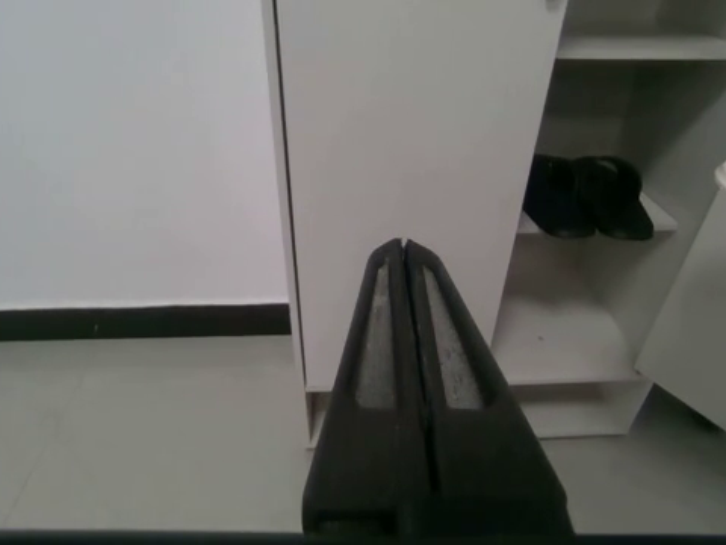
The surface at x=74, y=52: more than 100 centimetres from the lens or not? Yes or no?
No
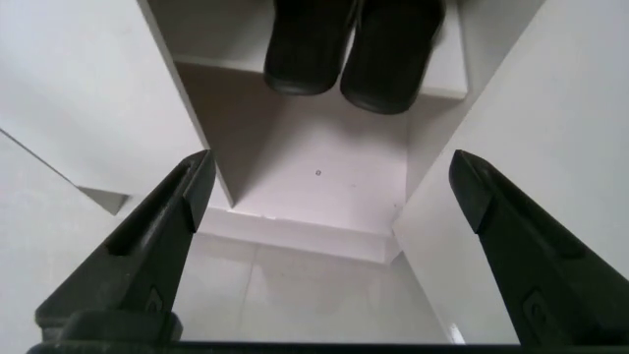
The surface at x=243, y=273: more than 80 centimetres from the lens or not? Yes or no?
No
